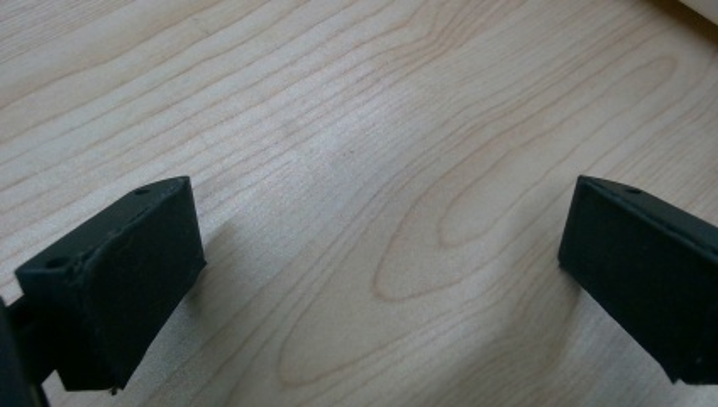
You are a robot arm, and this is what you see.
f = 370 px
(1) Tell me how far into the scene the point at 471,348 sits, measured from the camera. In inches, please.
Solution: 4 inches
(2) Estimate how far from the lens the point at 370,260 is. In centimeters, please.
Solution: 10 centimeters
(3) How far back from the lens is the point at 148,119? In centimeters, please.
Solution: 11 centimeters
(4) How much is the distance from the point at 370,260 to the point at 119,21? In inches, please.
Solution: 5 inches
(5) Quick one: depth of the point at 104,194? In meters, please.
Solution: 0.10 meters
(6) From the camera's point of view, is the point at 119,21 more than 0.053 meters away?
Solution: yes
